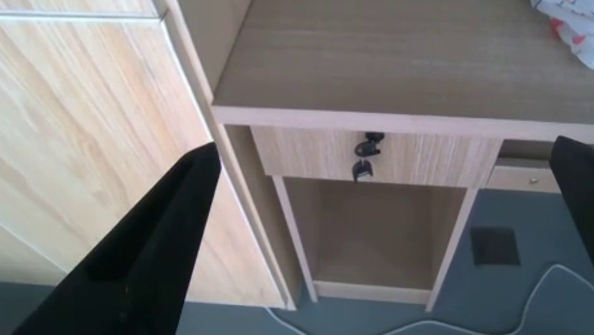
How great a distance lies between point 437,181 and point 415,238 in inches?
19.42

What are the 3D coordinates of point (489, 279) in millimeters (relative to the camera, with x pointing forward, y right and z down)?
(1043, 493, 288)

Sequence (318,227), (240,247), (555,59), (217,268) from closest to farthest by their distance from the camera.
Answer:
(555,59) → (240,247) → (217,268) → (318,227)

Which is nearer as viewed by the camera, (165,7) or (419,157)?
(165,7)

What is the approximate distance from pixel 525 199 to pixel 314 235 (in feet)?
2.132

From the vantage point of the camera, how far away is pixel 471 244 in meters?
1.090

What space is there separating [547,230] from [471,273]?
25.5cm

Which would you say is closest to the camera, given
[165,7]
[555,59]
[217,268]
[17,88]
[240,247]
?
[165,7]

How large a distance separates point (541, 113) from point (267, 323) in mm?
857

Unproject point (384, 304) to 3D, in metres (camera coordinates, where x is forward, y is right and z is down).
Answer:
(1.053, 0.222, 0.345)

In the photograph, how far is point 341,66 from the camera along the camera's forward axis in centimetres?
49.4

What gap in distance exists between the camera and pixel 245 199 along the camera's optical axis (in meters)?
0.642

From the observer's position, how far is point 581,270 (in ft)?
3.334

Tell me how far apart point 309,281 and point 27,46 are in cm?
70.1

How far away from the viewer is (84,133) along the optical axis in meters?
0.573

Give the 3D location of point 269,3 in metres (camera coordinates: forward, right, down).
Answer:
(0.584, -0.035, -0.220)

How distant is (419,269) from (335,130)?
59.1 cm

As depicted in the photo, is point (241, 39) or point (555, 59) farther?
point (241, 39)

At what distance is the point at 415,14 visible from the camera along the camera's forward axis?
534 mm

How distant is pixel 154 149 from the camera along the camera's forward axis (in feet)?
1.863

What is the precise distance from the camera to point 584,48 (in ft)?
1.409

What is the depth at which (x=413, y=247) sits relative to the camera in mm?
991
